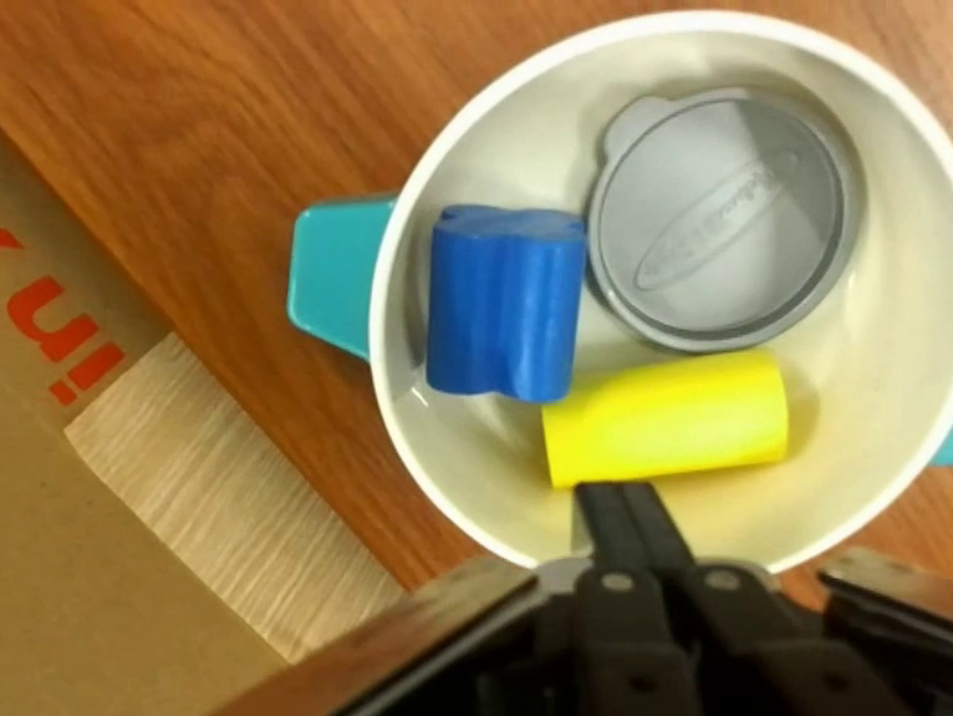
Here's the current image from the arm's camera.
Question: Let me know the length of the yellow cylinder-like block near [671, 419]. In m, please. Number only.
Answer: 0.061

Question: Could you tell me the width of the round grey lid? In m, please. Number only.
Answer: 0.065

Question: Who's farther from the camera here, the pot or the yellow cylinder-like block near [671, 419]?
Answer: yellow cylinder-like block

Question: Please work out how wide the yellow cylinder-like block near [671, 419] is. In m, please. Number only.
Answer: 0.029

